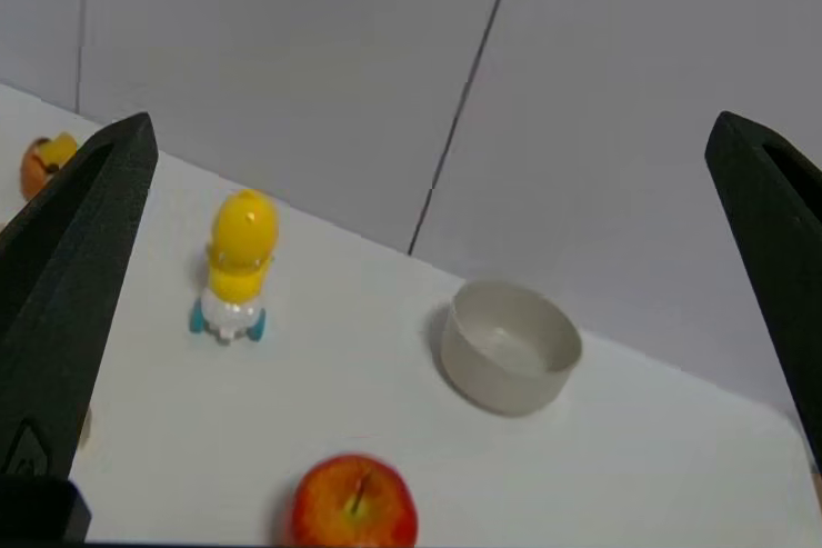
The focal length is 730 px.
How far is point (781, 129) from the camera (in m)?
0.564
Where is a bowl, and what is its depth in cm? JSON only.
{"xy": [511, 341], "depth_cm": 64.7}
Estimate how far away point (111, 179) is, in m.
0.107
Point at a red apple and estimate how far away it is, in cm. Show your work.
Location: (353, 508)
Endpoints: (294, 500), (413, 502)
Size in pixels = √((413 - 294)² + (502 - 500)²) = 119 px
Real size ≈ 6.9 cm
Distance from the camera = focal length × real size / size in pixels = 730 × 6.9 / 119 = 42.3 cm
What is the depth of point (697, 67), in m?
0.563
